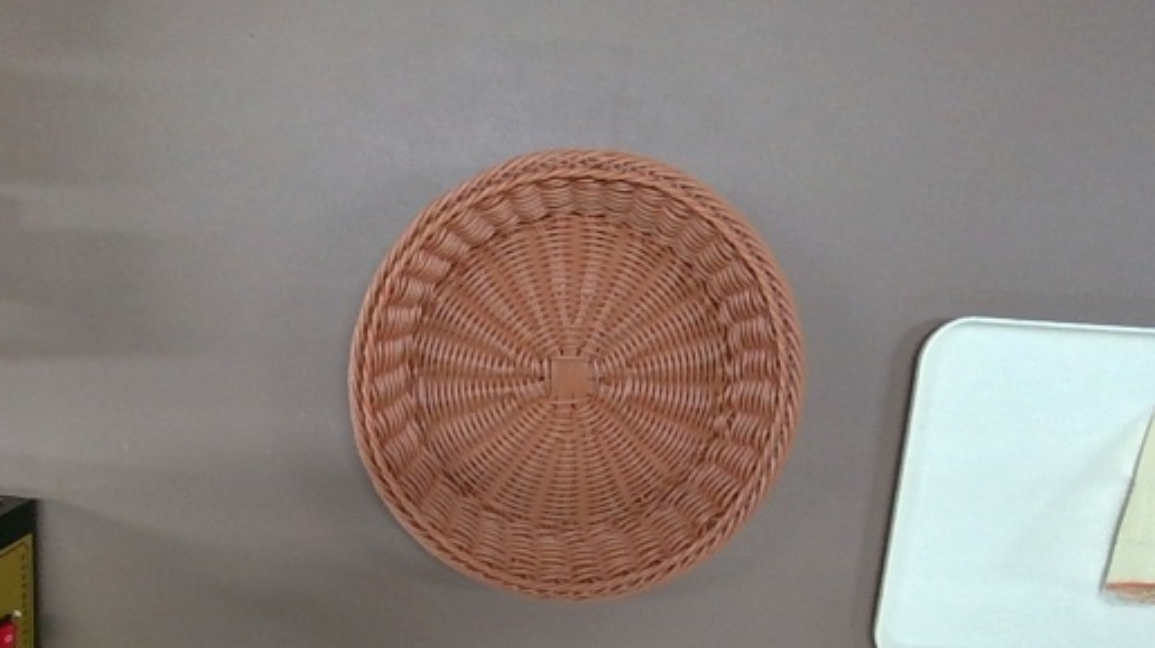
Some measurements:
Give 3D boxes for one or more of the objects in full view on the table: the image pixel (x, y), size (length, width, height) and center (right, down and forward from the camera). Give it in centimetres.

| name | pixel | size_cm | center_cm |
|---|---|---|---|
| brown wicker basket | [575, 373] | [28.4, 28.2, 5.6] | [-0.5, 3.9, 59.4] |

